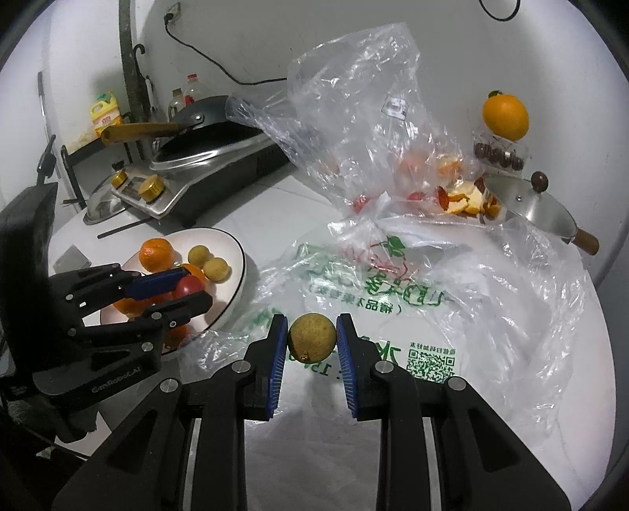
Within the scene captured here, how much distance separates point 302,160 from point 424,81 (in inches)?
13.98

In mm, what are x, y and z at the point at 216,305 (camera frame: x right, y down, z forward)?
(-90, 46, 215)

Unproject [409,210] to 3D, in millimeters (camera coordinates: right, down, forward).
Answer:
(91, -42, 207)

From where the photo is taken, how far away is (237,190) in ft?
1.33

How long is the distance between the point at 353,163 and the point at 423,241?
0.15 m

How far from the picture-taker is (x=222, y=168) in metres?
0.32

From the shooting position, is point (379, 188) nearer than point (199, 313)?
No

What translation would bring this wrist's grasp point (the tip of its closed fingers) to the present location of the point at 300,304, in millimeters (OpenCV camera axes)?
(-10, 6, 89)

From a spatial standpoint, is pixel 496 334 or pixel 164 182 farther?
pixel 164 182

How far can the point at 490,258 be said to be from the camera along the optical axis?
160 mm

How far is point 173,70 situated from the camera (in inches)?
24.52

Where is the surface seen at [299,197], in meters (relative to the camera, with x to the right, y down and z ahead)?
(-0.019, -0.097, 0.384)

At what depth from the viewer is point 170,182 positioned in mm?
296

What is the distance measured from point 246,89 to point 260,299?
675 millimetres

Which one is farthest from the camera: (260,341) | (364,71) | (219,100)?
(219,100)

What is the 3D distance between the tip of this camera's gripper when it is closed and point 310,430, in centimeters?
8.2

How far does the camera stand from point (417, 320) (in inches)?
7.72

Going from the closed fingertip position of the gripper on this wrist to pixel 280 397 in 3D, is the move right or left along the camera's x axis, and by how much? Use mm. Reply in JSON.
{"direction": "left", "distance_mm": 23}

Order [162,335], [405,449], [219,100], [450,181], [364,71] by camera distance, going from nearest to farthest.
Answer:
[405,449], [162,335], [364,71], [450,181], [219,100]

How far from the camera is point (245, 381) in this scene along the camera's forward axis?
73 millimetres

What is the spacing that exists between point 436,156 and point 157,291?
0.35 metres

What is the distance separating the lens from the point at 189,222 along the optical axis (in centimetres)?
33.8

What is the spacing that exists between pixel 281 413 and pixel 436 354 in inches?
5.12

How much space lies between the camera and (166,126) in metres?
0.33

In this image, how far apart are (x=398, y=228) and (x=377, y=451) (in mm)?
188

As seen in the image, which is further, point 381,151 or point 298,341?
point 381,151

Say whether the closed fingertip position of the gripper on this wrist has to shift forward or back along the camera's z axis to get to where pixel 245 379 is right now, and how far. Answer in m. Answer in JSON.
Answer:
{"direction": "back", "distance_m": 0.057}
